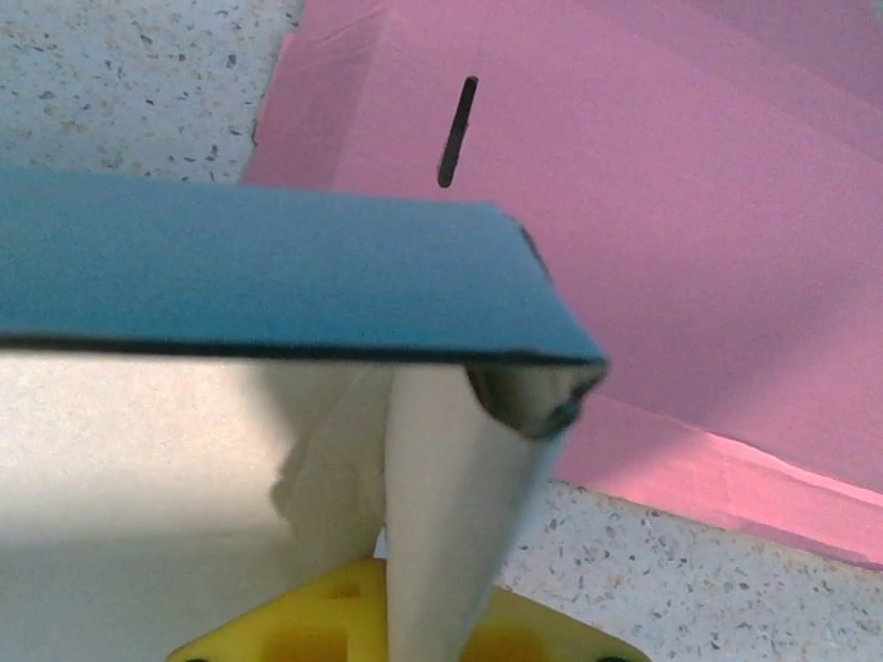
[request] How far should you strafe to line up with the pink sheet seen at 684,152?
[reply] right: 0.094 meters
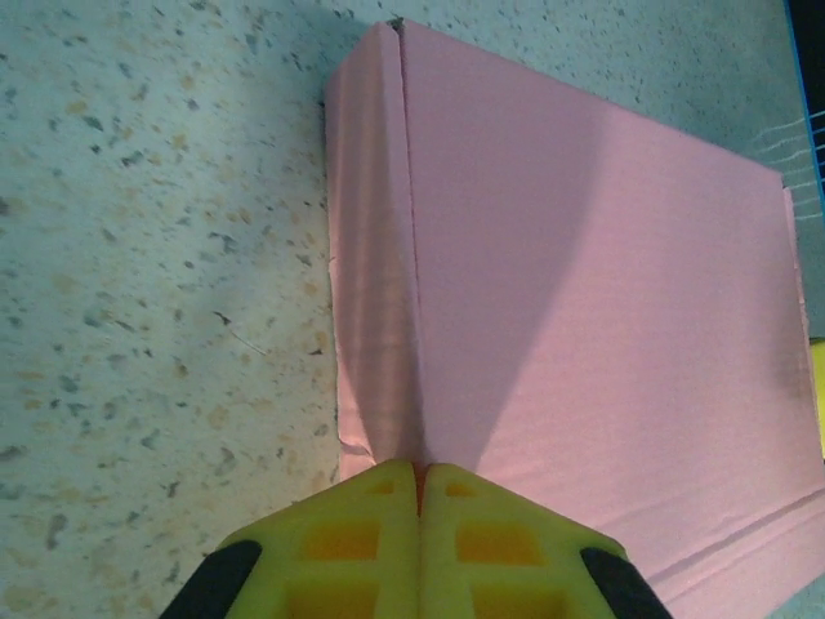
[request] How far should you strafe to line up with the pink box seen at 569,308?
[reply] right: 0.036 meters
